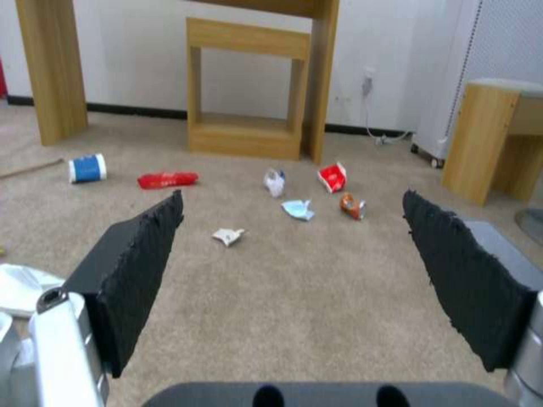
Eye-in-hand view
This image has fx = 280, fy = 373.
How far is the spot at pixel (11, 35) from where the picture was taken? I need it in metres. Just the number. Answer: 1.61
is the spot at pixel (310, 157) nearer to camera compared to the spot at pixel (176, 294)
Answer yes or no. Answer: No
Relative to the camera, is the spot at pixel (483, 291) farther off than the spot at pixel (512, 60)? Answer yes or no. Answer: No
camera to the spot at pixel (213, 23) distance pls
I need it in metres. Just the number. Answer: 1.23
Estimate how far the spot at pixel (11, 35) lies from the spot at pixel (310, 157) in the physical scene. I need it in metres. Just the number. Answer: 1.85
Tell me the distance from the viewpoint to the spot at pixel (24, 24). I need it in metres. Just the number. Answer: 1.10
